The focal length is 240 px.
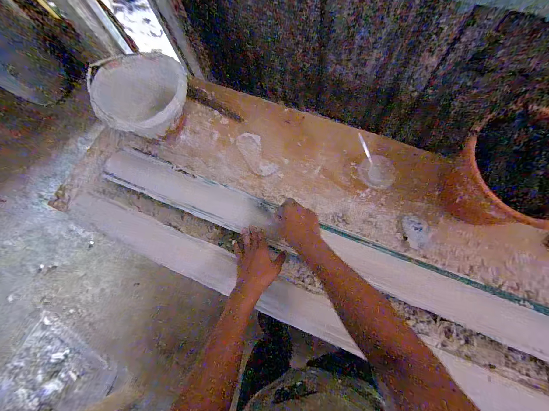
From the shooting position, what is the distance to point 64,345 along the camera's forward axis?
4.969 feet

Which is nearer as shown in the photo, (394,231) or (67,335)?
(394,231)

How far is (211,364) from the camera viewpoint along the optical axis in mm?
478

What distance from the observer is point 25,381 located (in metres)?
1.514

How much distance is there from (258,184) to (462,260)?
621 millimetres

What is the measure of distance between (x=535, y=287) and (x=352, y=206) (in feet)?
1.694

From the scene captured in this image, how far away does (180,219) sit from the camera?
2.337 ft

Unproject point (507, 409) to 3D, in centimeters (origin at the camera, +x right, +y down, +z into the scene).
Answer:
(51.7, 45.4, 53.9)

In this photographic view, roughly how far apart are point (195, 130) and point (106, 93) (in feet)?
0.882

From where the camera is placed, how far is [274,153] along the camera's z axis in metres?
0.787

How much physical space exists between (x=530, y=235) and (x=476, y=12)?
0.606 meters

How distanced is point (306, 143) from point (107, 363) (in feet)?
5.545

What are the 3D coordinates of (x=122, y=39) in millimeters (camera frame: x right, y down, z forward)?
(-1092, -1190, 1741)

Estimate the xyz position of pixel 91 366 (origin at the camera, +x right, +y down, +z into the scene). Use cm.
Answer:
(-111.1, 98.1, 147.6)

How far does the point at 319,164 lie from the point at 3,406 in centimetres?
226.0

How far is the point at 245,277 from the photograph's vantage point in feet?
1.847

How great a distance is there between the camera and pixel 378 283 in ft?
2.420

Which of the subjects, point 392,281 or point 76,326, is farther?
point 76,326

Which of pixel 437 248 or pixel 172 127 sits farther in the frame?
pixel 172 127

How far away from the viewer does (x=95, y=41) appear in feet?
5.505

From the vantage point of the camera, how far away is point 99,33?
1.621m
